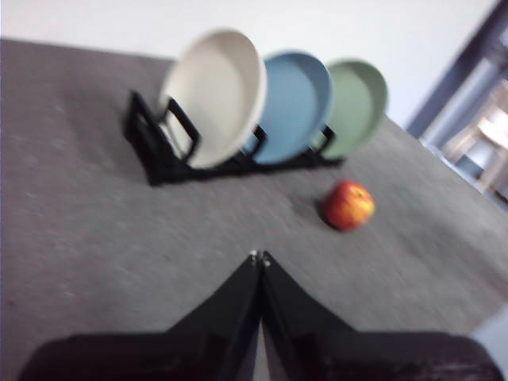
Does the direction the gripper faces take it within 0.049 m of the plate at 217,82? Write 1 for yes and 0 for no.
0
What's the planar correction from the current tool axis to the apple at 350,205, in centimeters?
13.4 to the right / 13.5 down
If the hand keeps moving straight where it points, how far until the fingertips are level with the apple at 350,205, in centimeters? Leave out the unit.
37.7
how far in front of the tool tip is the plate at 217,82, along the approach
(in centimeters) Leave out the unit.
44.0
